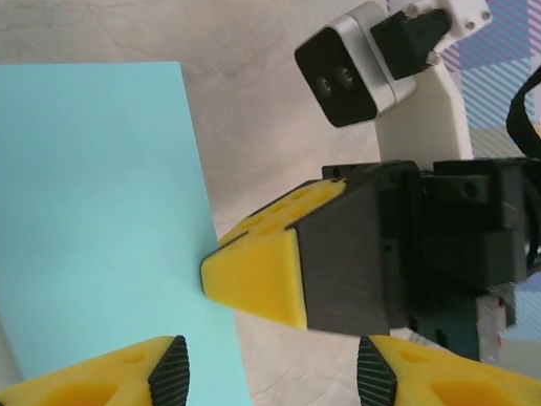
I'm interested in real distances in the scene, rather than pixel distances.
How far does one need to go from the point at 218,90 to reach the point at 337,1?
0.753 feet

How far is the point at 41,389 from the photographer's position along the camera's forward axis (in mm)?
66

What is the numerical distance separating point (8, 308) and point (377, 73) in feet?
0.487

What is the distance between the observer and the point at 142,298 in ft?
0.453

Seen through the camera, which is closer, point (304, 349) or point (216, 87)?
point (216, 87)

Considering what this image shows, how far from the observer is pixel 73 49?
16.2 cm

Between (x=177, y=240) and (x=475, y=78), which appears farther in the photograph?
(x=475, y=78)

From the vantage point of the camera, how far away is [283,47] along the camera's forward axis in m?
0.306

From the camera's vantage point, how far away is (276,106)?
0.293 m

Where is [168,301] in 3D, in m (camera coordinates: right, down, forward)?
(-0.036, 0.034, 0.144)

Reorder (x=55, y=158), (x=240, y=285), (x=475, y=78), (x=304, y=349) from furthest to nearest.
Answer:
1. (x=475, y=78)
2. (x=304, y=349)
3. (x=240, y=285)
4. (x=55, y=158)

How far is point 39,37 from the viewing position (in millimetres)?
150

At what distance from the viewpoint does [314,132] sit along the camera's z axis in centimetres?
34.2

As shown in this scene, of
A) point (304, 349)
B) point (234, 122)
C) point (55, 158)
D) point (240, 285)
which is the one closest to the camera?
point (55, 158)

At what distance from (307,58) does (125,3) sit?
0.284 ft

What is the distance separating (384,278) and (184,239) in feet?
0.239

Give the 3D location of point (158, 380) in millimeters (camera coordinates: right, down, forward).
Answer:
(-20, 33, 75)

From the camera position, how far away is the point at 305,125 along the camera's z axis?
329mm

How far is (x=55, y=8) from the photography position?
0.510 ft

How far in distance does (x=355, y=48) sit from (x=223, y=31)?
0.390 ft

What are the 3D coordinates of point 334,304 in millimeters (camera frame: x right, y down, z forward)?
(22, 34, 140)
